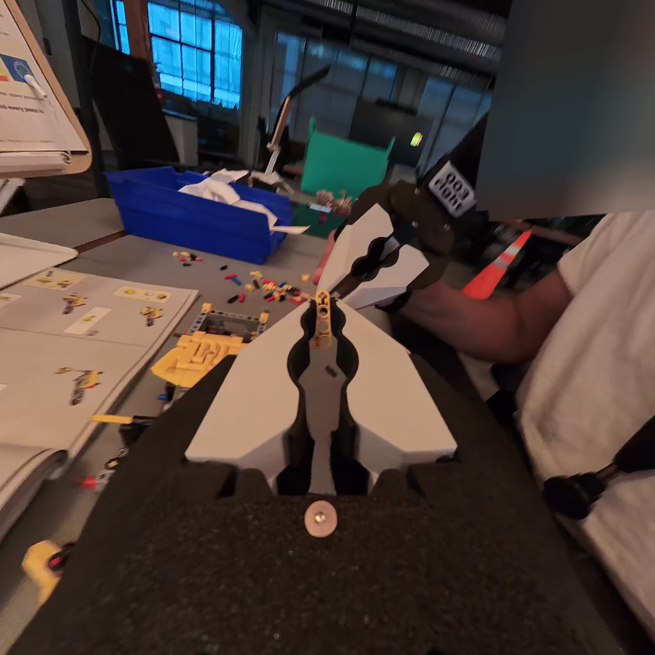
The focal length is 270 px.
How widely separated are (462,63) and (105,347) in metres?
6.89

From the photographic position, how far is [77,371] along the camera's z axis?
0.816 ft

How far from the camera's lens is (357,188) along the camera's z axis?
4.412ft

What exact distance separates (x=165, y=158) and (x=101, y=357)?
147.2 cm

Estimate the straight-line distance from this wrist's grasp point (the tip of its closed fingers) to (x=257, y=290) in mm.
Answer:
329

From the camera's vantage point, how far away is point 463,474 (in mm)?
61

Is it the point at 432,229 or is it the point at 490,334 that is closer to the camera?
the point at 432,229

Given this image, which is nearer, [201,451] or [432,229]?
[201,451]

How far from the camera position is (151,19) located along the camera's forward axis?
4869mm

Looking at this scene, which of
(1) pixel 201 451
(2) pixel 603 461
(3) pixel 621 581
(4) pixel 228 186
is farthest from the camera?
(4) pixel 228 186

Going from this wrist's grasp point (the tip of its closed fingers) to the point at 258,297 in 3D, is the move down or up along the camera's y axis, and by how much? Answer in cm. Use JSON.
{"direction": "up", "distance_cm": 3.3}

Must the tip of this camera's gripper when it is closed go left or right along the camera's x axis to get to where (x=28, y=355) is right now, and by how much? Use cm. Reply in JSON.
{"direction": "left", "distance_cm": 27.4}

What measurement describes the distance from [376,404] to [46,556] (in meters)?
0.21

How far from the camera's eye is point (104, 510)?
0.178 ft

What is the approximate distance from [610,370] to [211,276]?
0.52 meters

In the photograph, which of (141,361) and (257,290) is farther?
(257,290)

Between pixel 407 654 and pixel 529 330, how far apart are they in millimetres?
440

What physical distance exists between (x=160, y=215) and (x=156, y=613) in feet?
1.93

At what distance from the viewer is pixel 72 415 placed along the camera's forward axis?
0.21 meters

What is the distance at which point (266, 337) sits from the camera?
104 millimetres

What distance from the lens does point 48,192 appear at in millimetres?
2314

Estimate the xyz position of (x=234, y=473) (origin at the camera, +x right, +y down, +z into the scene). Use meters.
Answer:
(-0.021, 0.033, 0.061)

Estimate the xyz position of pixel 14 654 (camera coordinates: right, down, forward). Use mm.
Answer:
(-44, 46, 39)

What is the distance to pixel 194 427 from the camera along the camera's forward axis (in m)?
0.07

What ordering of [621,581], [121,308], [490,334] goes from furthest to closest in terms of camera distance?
[490,334] → [121,308] → [621,581]

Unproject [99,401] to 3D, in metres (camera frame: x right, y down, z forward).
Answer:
(-0.190, 0.061, 0.229)

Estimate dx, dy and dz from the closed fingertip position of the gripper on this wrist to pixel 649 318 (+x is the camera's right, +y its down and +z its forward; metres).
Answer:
(0.277, 0.006, 0.084)
